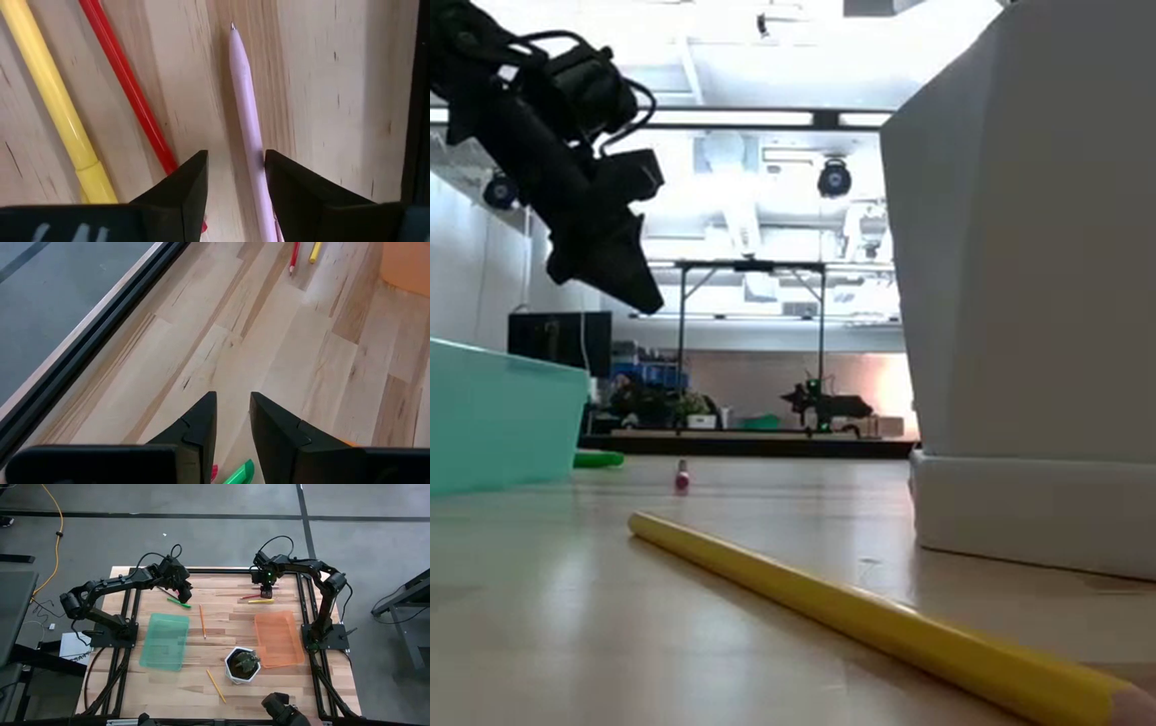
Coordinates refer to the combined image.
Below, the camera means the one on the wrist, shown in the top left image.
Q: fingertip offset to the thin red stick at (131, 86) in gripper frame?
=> 2.0 inches to the left; 1.4 inches up; 0.1 inches forward
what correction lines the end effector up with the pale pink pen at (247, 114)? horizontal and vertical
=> 0.1 inches to the right; 0.9 inches up
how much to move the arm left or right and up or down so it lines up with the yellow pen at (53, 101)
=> 3.3 inches to the left; 1.2 inches up
